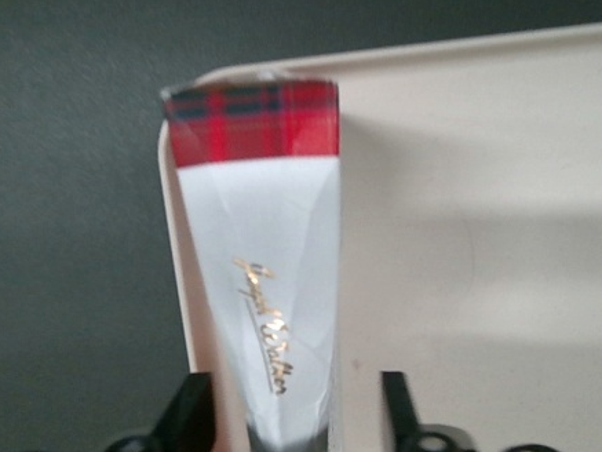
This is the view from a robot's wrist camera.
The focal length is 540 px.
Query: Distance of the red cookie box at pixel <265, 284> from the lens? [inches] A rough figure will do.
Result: I'd say 5 in.
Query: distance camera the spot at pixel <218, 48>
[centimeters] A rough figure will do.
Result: That's 22 cm.
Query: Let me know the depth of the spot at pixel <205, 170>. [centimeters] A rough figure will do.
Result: Maybe 14 cm.
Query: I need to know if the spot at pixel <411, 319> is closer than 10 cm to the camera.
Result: no
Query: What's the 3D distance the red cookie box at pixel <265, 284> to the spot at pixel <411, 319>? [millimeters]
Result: 106 mm or so.
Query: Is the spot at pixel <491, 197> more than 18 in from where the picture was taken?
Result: no
